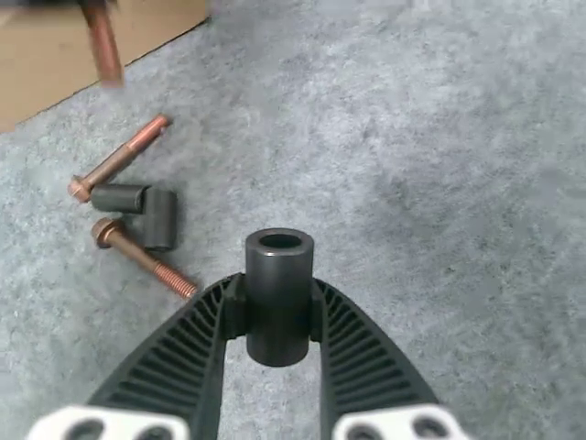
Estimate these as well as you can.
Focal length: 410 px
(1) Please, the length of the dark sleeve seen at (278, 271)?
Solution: I'd put the dark sleeve seen at (278, 271) at 1.6 in.
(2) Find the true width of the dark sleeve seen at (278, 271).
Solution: Looks like 0.7 in.
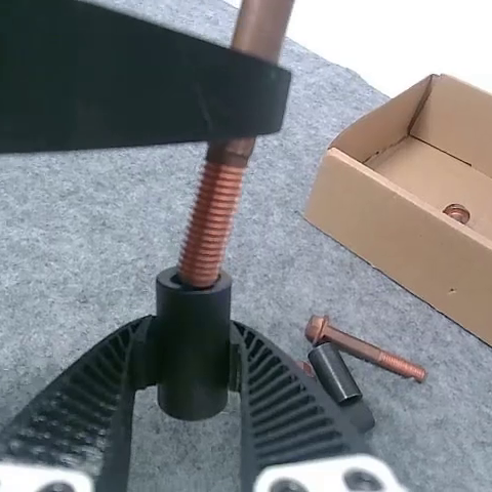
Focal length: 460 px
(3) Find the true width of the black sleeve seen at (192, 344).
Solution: Looks like 0.9 in.
